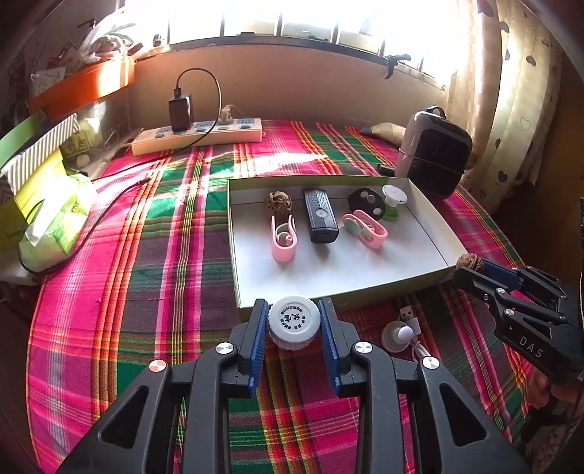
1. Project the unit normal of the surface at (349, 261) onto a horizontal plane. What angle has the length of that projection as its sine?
0 degrees.
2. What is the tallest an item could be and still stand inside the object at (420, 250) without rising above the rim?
1.3 inches.
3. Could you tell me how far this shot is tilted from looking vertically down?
44 degrees.
